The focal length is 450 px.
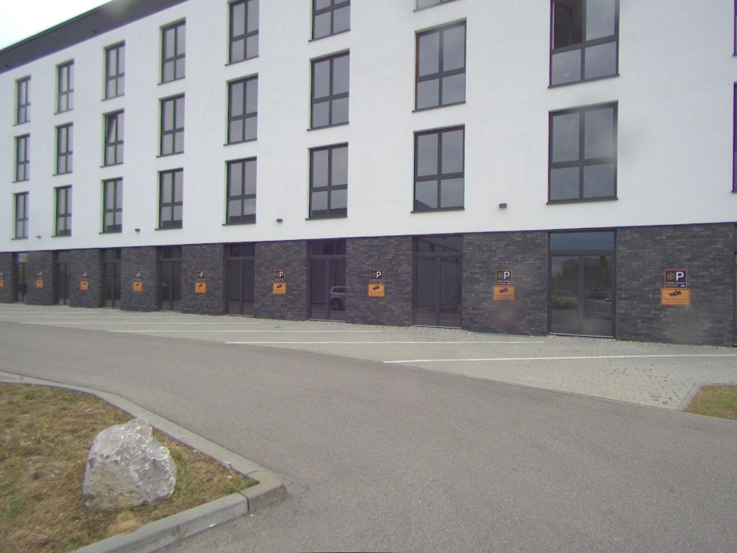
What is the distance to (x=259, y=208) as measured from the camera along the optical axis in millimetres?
17510

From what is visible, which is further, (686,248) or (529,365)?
(686,248)

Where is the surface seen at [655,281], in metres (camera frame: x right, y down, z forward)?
(7.34, 0.12, 11.87)

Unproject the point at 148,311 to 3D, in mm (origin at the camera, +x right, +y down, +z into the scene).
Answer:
(-9196, 1390, 18602)

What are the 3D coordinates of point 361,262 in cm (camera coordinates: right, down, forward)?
(-25, -45, 1559)

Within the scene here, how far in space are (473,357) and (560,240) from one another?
616 cm

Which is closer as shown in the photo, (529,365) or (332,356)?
(529,365)

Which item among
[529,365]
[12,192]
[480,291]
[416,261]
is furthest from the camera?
[12,192]

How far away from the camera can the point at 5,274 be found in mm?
25616

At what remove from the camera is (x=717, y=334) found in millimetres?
11317

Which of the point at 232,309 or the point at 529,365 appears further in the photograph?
the point at 232,309

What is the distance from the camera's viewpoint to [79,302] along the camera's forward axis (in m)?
22.4

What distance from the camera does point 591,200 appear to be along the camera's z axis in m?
12.5

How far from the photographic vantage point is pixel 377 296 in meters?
15.3

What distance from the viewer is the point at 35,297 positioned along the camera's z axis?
2431 centimetres

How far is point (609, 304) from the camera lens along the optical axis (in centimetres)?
1246

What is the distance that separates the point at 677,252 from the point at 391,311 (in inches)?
313

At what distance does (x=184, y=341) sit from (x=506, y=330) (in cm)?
881

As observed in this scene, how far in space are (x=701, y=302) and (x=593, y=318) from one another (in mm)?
2429

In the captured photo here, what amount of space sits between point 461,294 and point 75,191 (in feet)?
67.3

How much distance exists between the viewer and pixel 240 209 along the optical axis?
1822 cm

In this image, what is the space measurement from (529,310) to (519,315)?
312mm

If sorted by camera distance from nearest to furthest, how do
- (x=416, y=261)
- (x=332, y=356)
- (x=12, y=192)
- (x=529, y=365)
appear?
(x=529, y=365)
(x=332, y=356)
(x=416, y=261)
(x=12, y=192)
